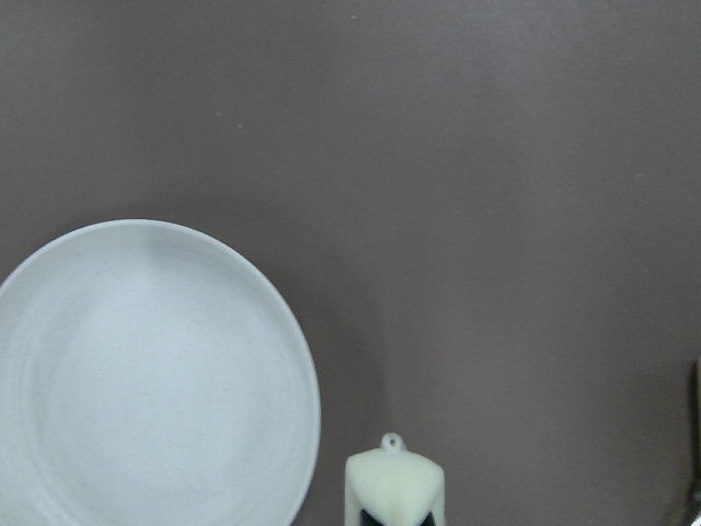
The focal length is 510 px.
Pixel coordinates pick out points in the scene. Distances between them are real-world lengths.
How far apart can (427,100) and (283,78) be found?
0.270ft

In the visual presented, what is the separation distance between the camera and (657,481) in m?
0.26

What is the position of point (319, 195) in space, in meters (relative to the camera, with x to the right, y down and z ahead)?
(-0.018, -0.037, 0.283)

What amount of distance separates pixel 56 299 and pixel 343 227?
0.17 m

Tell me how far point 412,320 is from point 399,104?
0.12m

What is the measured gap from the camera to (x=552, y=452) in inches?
10.44

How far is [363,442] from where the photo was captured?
277 mm

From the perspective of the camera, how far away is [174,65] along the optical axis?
0.29 m

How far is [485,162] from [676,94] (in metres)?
0.10

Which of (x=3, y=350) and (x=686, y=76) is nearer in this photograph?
(x=686, y=76)

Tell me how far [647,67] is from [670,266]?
105 mm

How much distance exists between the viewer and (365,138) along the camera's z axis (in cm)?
28.1

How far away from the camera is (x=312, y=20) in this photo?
286 mm

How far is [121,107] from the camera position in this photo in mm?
298

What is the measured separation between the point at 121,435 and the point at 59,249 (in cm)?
11.1

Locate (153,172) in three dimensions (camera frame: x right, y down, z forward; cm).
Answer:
(-11.5, -5.2, 29.5)

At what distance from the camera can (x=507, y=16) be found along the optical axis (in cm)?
27.3

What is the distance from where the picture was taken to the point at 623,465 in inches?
10.24

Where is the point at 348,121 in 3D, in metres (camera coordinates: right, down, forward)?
(-0.002, -0.078, 0.282)

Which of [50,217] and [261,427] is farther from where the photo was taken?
[50,217]
